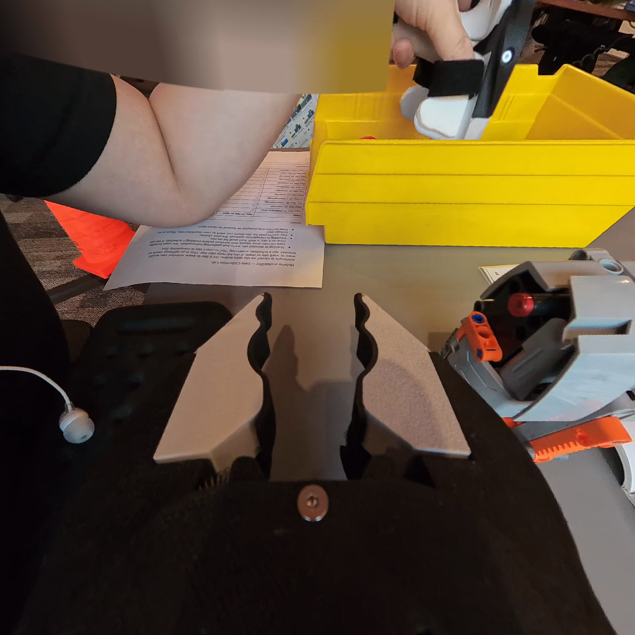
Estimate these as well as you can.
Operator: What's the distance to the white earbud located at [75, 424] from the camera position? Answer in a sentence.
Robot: The distance from the camera to the white earbud located at [75, 424] is 0.144 meters.
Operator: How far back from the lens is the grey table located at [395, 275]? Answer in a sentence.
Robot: The z-distance from the camera to the grey table located at [395, 275] is 0.251 meters.
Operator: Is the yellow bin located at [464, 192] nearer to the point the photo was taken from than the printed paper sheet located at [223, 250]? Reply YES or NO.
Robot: YES
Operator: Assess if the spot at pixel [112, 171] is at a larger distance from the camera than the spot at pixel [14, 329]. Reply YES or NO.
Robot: YES
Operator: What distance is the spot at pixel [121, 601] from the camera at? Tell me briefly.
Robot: The spot at pixel [121, 601] sits 0.039 meters from the camera.
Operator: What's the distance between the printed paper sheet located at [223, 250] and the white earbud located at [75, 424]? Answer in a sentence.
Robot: The distance of the printed paper sheet located at [223, 250] from the white earbud located at [75, 424] is about 0.183 meters.
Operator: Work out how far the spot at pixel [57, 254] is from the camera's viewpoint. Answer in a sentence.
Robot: The spot at pixel [57, 254] has a depth from the camera of 1.327 meters.
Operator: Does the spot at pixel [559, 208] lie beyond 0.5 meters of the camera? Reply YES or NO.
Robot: NO
